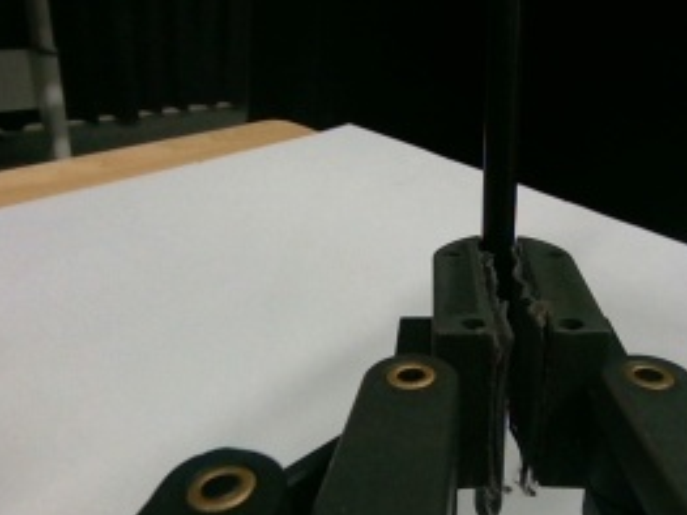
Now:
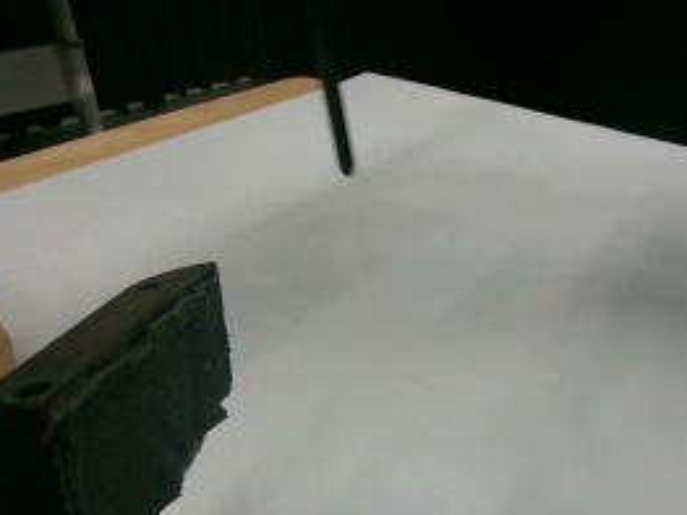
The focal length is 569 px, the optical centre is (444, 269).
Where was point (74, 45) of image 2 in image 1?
[49, 53]
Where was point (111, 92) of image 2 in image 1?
[81, 103]
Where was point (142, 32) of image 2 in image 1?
[124, 47]
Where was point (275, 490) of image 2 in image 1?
out of view
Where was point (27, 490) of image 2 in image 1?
on the gripper
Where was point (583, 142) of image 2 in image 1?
[565, 224]
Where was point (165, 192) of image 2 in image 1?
[119, 241]
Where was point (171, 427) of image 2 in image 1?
on the gripper
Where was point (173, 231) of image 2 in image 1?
[121, 290]
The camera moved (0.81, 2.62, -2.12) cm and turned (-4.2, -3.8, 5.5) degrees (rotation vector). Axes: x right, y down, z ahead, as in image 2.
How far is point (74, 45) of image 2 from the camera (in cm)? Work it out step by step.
Same point in image 1: (49, 53)
Lens distortion: small
Without the rotation = (49, 53) rotated by (4.2, 3.8, -5.5) degrees = (72, 52)
Parallax in y = 52 − 45 = 7 px, too small to triangulate
Depth ≈ 141.3 cm
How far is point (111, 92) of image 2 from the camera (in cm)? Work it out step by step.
Same point in image 1: (81, 103)
Lens distortion: small
Without the rotation = (81, 103) rotated by (4.2, 3.8, -5.5) degrees = (109, 98)
Parallax in y = 98 − 92 = 6 px, too small to triangulate
Depth ≈ 200.9 cm
